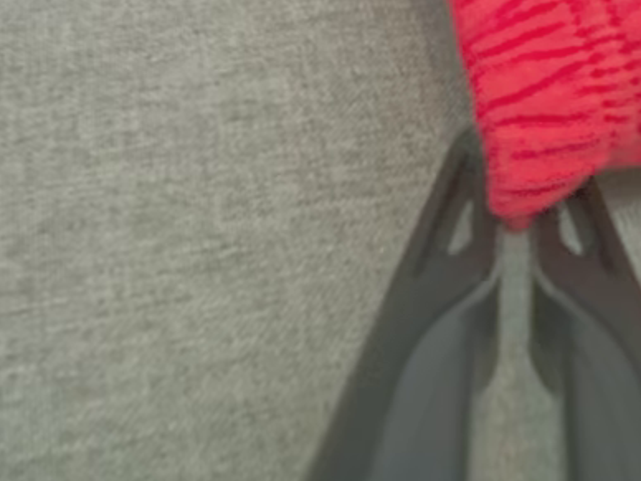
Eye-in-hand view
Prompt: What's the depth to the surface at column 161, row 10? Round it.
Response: The surface at column 161, row 10 sits about 14 centimeters away.

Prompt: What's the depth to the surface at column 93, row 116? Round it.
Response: The surface at column 93, row 116 sits about 13 centimeters away.

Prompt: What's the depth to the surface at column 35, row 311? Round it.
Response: The surface at column 35, row 311 sits about 12 centimeters away.

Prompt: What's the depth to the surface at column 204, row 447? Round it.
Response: The surface at column 204, row 447 sits about 11 centimeters away.

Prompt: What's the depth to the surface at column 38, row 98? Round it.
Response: The surface at column 38, row 98 sits about 13 centimeters away.

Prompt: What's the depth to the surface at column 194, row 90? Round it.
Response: The surface at column 194, row 90 sits about 13 centimeters away.

